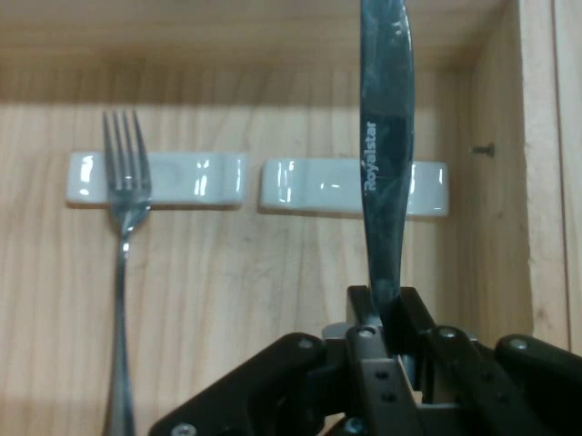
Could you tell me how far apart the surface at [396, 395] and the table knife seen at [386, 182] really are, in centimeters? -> roughly 7.8 cm
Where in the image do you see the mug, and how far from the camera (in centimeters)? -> I don't see a mug.
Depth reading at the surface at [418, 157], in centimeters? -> The depth is 33.2 cm.
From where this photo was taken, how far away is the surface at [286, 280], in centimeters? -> 32.5 cm from the camera.
